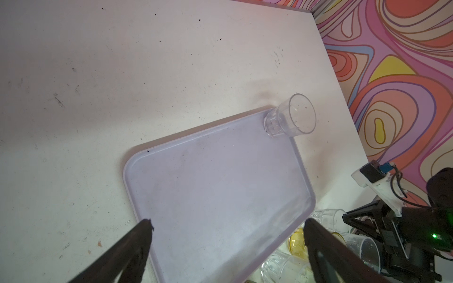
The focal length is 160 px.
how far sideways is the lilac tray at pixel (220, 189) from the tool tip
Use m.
Left: 0.011 m.
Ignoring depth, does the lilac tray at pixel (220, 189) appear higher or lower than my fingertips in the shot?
Higher.
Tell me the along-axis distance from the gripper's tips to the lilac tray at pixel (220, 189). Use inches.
Approx. 6.9 in.
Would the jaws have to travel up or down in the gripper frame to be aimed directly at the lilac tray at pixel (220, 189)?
Down.
